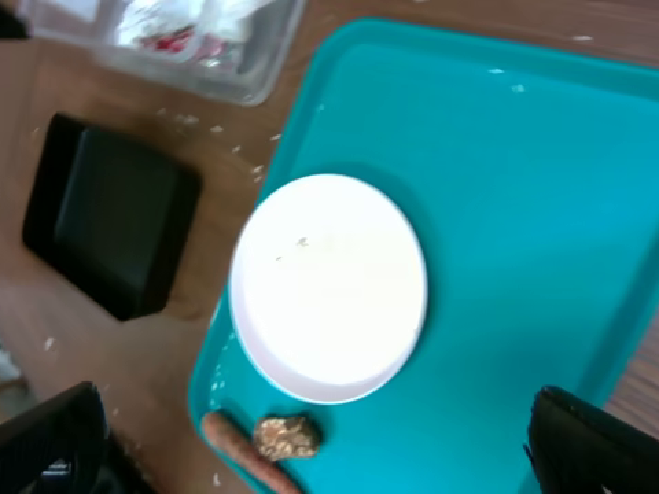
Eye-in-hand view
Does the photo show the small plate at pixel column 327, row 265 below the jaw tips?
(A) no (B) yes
A

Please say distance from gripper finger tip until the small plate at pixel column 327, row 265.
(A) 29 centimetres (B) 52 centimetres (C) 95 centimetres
A

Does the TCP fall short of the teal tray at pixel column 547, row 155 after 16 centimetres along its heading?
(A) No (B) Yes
B

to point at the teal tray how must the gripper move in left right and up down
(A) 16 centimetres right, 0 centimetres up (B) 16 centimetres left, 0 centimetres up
A

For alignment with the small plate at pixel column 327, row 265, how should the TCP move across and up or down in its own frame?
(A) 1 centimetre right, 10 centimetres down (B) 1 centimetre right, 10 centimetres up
A

